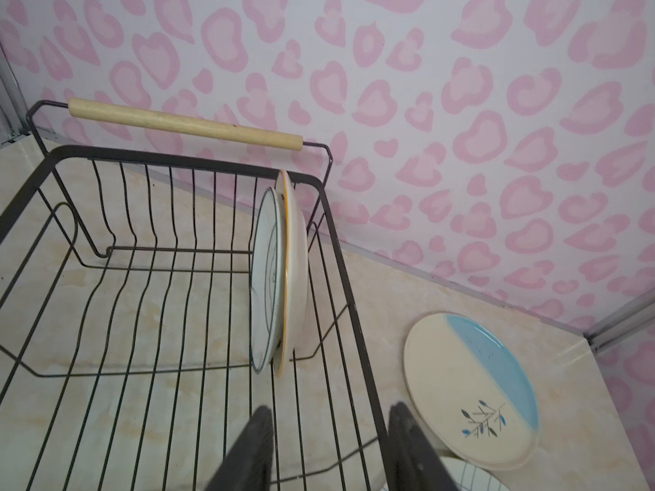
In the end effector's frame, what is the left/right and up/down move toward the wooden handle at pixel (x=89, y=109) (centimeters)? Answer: 24.6 left; 6.8 up
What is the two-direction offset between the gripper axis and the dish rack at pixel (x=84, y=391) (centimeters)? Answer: 26.4 left; 18.9 down
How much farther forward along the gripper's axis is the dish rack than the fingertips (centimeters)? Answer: 17.0
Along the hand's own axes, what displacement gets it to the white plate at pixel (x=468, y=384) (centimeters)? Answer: 20.9 right; 27.8 down; 25.1 forward
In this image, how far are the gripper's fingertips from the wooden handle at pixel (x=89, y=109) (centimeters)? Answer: 38.3
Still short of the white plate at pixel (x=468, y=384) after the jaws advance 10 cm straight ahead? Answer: Yes.
